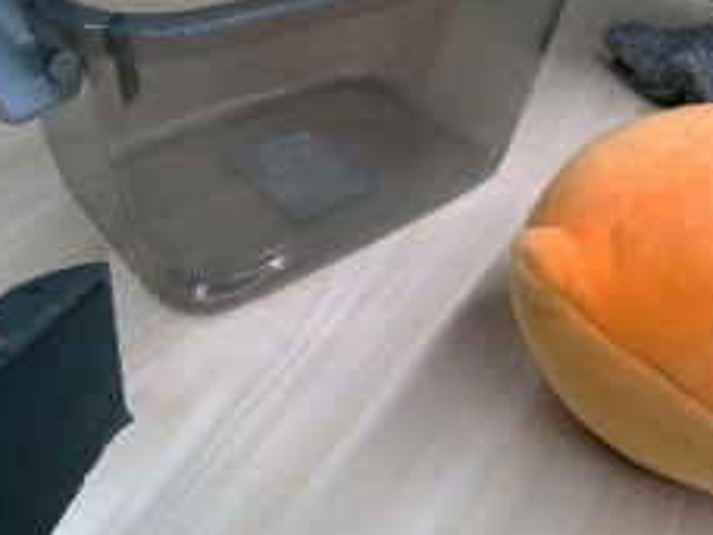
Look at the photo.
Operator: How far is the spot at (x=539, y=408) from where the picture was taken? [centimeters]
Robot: ~24.5 cm
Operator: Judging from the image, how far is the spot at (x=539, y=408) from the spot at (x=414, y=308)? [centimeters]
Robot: ~6.3 cm
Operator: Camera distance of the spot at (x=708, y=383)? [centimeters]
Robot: ~17.3 cm
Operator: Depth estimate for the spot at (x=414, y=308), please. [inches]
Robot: ~10.9 in
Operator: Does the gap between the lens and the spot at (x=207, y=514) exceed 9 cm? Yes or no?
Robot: Yes
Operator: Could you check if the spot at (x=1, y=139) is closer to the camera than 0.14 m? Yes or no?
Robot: No
